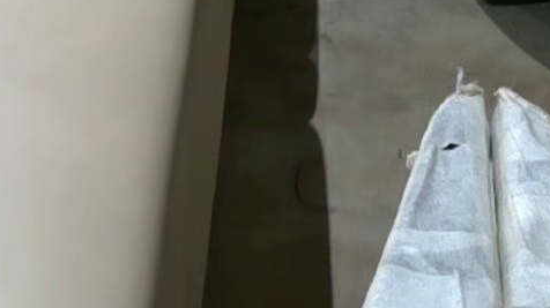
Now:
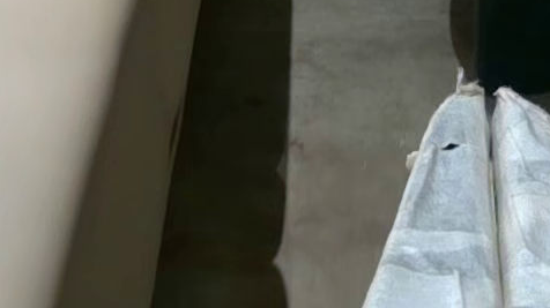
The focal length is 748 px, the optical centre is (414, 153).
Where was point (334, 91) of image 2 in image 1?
out of view
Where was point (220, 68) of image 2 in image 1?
out of view
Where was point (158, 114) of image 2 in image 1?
out of view
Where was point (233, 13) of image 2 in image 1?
out of view
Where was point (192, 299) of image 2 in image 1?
[244, 147]
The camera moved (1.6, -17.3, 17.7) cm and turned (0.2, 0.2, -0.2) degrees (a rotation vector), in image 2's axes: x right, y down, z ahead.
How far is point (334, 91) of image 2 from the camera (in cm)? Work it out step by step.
Match in image 1: out of view, so can't triangulate
Depth by eye: about 113.9 cm
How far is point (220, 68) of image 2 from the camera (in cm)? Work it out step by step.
Match in image 1: out of view, so can't triangulate
Depth by eye: about 114.5 cm
